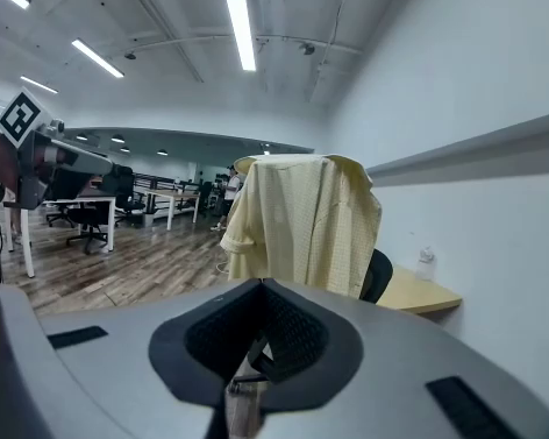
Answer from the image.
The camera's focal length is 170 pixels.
Input: Give the pixel coordinates of the yellow shirt.
Output: (x=305, y=222)
